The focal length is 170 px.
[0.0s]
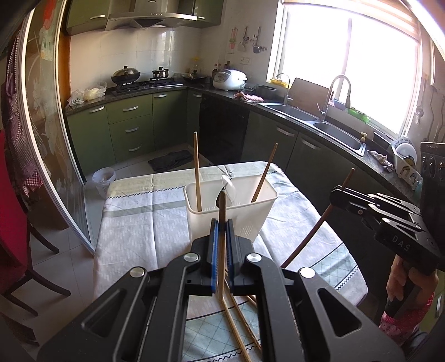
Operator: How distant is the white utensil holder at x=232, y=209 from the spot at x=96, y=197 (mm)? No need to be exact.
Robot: 1584
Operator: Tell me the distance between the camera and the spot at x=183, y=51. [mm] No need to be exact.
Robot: 1745
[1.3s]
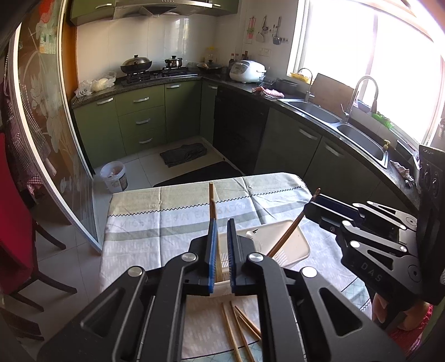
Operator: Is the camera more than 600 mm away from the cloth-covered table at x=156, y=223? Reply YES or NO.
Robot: NO
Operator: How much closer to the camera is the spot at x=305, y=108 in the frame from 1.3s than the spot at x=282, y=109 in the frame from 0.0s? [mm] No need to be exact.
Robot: 168
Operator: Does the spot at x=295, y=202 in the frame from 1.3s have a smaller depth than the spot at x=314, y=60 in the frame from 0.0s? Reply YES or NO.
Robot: YES
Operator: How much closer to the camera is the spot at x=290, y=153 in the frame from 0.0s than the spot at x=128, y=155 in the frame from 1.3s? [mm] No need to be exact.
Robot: 597
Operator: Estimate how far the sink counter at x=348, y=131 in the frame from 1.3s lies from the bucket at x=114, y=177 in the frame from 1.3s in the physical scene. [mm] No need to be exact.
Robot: 1803
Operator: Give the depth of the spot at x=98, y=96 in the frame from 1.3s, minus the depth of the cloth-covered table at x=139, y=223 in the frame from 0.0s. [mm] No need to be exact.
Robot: 642
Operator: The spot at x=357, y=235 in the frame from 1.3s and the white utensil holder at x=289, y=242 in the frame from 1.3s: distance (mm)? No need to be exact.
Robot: 119
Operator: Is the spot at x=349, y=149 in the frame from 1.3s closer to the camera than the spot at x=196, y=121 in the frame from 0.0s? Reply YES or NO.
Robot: YES
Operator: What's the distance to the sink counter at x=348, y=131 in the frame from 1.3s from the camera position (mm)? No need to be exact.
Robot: 910
